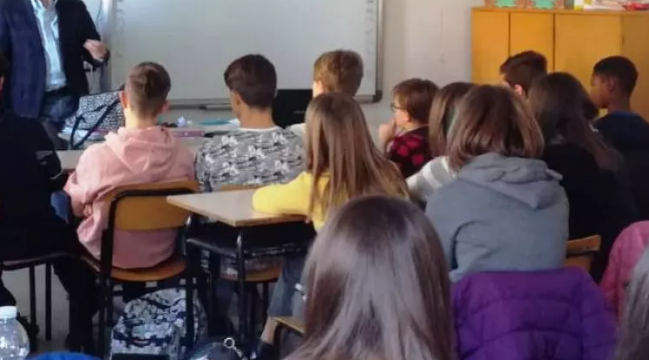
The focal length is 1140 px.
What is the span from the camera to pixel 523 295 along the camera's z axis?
2.64 m

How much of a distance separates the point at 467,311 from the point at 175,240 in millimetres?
1815

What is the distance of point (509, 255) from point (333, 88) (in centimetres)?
229

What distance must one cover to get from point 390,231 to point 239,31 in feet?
17.5

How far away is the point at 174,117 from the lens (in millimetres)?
6575

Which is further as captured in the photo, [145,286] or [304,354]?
[145,286]

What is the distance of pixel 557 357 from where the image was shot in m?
2.72

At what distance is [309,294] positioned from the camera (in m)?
1.55

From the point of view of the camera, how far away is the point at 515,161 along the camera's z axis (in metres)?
2.86

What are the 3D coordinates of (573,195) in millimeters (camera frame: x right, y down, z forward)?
(786, 49, 3647)

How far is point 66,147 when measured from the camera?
5.58 m

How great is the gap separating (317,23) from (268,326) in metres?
3.79

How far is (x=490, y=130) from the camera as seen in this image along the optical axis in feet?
9.75

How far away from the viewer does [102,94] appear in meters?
5.33

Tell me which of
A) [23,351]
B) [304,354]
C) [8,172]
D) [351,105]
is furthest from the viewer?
[8,172]

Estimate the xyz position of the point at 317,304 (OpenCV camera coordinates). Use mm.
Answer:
(-9, 165, 1515)

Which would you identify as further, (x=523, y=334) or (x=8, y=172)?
(x=8, y=172)

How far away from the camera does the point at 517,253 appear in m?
2.77

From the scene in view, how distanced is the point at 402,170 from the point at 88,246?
1187 mm

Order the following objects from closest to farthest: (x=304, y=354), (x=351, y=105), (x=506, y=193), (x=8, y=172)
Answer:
(x=304, y=354) → (x=506, y=193) → (x=351, y=105) → (x=8, y=172)

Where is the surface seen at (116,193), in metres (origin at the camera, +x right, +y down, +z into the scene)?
(-0.72, 0.05, 3.93)

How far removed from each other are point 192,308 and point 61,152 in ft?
4.25

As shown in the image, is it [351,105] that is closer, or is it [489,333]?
[489,333]
